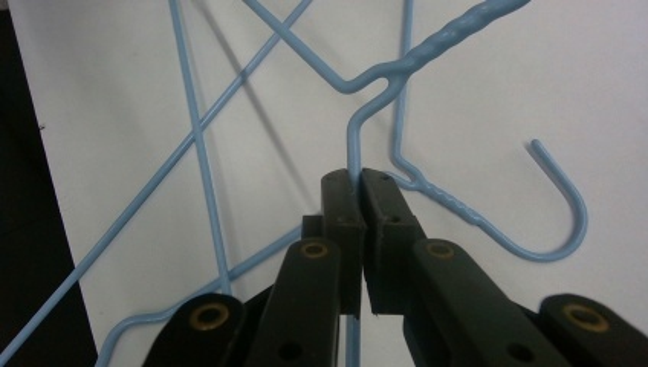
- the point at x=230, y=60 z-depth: 201 millimeters.
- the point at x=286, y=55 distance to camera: 201 millimeters.
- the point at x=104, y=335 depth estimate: 154 millimeters.
